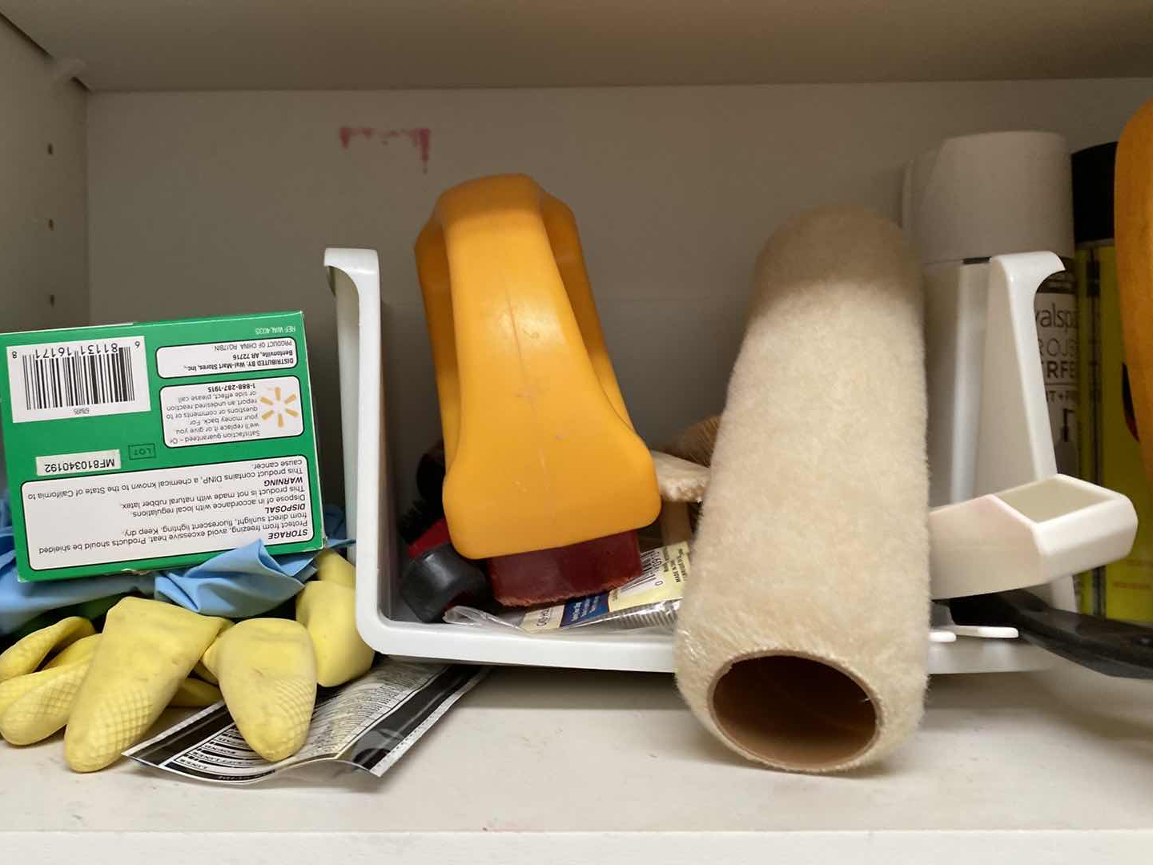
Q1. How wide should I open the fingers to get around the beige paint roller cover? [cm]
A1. 5.8

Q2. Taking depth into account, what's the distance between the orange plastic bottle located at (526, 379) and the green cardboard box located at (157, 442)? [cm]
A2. 11.5

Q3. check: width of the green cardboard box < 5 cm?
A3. no

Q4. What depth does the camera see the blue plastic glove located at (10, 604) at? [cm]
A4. 33.4

